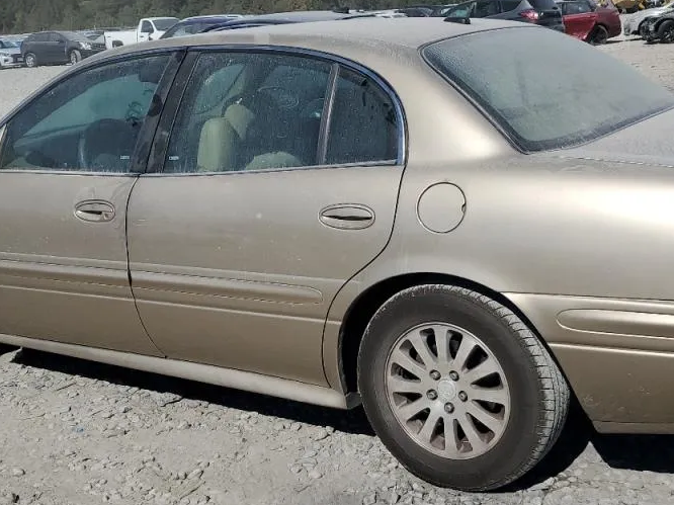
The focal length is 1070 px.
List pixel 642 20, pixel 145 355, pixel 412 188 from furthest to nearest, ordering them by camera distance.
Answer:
pixel 642 20 → pixel 145 355 → pixel 412 188

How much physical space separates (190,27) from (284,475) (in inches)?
946

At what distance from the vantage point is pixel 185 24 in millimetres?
27898

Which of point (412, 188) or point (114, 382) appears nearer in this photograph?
point (412, 188)

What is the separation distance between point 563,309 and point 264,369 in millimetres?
1254

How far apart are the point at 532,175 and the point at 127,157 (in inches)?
68.7

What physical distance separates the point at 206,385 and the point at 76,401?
569mm

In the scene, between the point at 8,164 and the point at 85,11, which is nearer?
the point at 8,164

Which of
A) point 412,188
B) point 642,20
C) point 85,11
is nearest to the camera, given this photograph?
point 412,188

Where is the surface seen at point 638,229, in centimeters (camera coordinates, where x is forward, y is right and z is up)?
(305, 87, 7)

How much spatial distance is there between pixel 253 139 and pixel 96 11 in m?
78.0

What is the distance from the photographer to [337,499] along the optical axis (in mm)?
3654

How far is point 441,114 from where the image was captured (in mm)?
3501

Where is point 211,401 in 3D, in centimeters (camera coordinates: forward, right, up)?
(462, -54, -64)

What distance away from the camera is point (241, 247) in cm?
382

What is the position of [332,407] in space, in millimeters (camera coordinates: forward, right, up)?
(4066, -16, -590)

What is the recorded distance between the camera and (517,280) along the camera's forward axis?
3244mm

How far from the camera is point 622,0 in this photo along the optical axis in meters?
50.2

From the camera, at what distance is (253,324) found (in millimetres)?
3871

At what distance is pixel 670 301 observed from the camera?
3.03 metres

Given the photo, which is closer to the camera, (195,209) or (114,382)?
(195,209)

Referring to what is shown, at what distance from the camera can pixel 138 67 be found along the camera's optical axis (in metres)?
4.39

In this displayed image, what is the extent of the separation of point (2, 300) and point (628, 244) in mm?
2802
